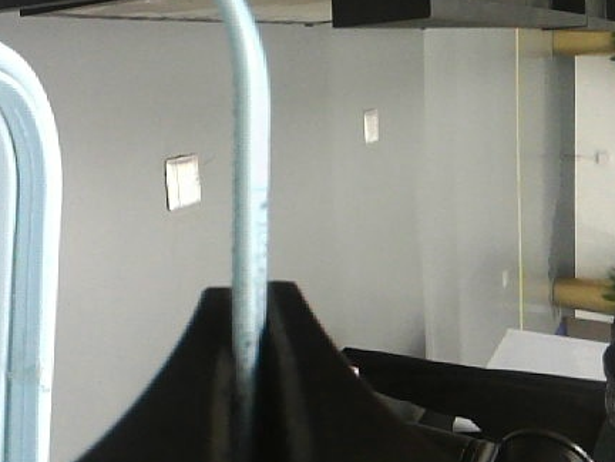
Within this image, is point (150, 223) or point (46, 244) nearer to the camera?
point (46, 244)

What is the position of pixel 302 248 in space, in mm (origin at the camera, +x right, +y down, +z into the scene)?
(-17, 56, 2206)

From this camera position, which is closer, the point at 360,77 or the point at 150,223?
the point at 150,223

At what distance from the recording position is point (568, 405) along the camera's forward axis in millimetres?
1921

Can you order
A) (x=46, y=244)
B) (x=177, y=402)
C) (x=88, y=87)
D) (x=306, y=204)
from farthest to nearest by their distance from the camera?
(x=306, y=204)
(x=88, y=87)
(x=46, y=244)
(x=177, y=402)

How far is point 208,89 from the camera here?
1666 mm

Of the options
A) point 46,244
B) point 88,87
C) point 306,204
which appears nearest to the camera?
point 46,244

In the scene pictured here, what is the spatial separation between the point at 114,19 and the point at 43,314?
1203 millimetres

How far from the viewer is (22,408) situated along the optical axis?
0.909 ft

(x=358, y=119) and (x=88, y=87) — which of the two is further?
(x=358, y=119)

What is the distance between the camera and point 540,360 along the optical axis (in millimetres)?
2792

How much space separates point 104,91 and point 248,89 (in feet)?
4.367

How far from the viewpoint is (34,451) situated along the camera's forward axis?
0.908 ft

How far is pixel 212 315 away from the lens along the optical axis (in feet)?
0.342

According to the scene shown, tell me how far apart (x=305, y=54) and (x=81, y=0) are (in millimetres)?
1258

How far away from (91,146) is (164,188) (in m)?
0.248

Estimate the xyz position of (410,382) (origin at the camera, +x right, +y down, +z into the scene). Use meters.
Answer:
(0.297, 0.439, 2.155)

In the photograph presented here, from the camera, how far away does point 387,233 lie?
2.845m

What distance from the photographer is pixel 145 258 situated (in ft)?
4.943

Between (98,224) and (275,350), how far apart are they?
1338mm

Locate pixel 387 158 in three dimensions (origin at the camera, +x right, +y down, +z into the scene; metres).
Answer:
(0.317, -0.284, 2.801)

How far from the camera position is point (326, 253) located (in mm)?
2369
